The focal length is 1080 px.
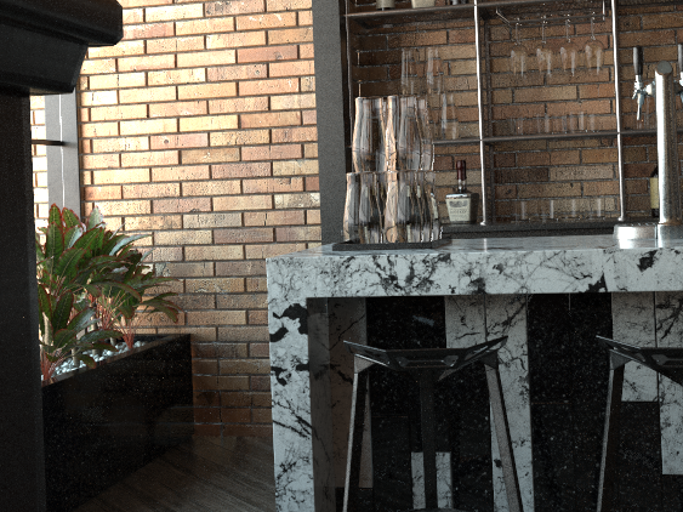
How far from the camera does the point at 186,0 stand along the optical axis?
4.75 meters

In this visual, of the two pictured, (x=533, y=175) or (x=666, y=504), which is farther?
(x=533, y=175)

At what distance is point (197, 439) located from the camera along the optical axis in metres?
4.79

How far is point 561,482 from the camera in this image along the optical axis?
2.77 meters

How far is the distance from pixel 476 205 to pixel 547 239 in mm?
1649

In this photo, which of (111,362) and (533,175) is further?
(533,175)

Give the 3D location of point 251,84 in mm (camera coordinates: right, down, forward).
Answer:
(-395, -755, 4696)

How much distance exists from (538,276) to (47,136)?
291 cm

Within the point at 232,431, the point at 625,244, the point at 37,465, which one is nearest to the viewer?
the point at 37,465

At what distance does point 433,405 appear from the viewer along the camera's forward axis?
2584 millimetres

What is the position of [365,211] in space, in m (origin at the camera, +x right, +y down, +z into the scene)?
(0.07, -0.12, 2.89)

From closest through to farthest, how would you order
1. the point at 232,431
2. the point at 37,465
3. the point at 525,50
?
1. the point at 37,465
2. the point at 525,50
3. the point at 232,431

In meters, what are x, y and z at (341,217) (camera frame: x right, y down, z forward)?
(0.00, -0.17, 4.63)

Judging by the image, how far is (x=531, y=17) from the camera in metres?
4.79

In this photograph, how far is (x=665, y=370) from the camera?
8.00 feet

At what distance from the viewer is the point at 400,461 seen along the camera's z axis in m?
2.87

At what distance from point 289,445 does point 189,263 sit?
2219 millimetres

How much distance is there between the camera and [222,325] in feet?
15.8

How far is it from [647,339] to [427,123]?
2.81ft

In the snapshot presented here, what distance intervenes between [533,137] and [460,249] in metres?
1.85

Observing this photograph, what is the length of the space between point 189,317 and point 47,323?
3.85 ft

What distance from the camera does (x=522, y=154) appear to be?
4840 millimetres

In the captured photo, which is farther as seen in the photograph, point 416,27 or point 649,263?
point 416,27
